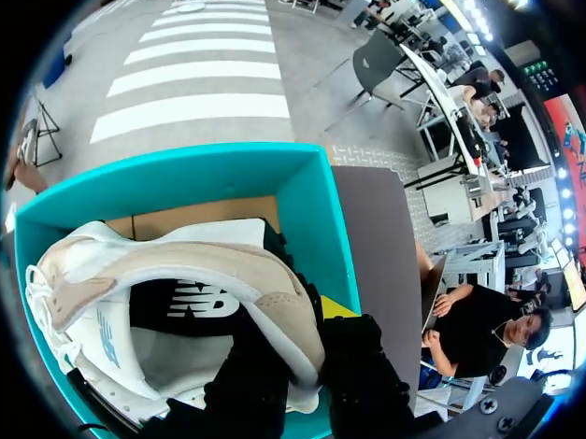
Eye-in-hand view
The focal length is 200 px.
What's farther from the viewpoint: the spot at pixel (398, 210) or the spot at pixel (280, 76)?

The spot at pixel (280, 76)

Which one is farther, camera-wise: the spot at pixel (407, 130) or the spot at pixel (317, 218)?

The spot at pixel (407, 130)

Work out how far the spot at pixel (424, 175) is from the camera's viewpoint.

Roughly 167 cm

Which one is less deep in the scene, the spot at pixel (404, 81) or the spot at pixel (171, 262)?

The spot at pixel (171, 262)

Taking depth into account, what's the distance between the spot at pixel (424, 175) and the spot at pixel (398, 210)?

Roughly 175 cm

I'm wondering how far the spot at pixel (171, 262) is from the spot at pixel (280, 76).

Roughly 174 cm

